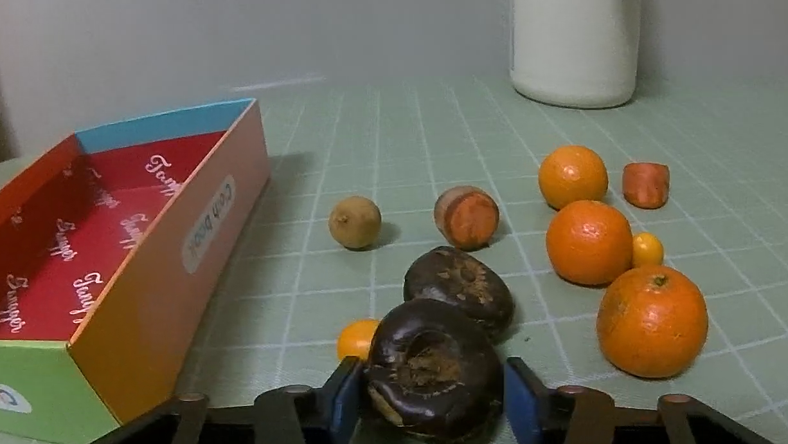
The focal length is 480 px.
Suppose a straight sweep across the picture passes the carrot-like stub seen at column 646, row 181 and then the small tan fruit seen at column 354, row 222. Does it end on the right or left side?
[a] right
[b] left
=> b
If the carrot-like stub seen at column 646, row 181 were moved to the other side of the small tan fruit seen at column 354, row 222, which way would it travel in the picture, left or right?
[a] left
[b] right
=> a
